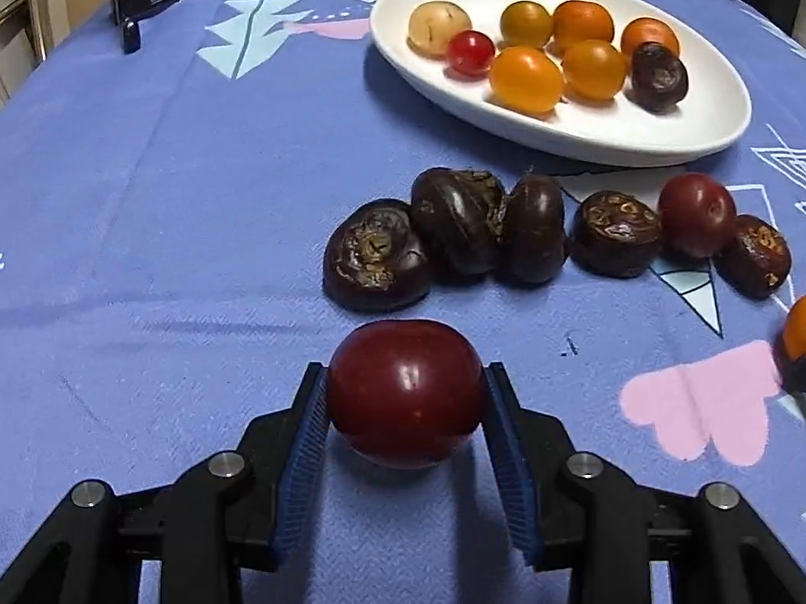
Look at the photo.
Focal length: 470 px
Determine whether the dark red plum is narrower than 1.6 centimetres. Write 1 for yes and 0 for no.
0
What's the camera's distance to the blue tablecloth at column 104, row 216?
Roughly 20.5 centimetres.
